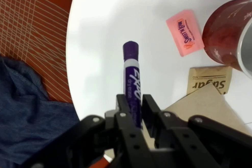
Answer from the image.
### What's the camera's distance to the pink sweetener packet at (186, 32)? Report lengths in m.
0.276

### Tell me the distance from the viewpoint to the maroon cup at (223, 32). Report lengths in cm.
22.7

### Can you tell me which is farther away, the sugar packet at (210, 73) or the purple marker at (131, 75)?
sugar packet

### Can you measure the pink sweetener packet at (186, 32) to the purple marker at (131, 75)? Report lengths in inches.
5.9

